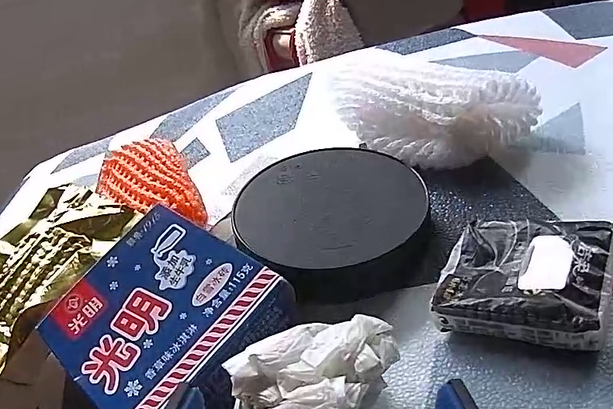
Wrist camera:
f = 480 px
> In image coordinates, must the blue carton near (171, 303) move up or down to reach the black disc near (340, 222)?
up
> Going by the image alone, is the black disc on the right or the left of the blue carton near (171, 303)?
right
> Can you confirm whether the black disc is narrower than 0.2 m? Yes or no?
yes
> What camera-frame translation would place the gold foil wrapper near (33, 264) exactly where the black disc near (340, 222) is (left/right, up/down, forward/back)? No need to be exact.
right by 0.16 m, up by 0.02 m, back by 0.01 m
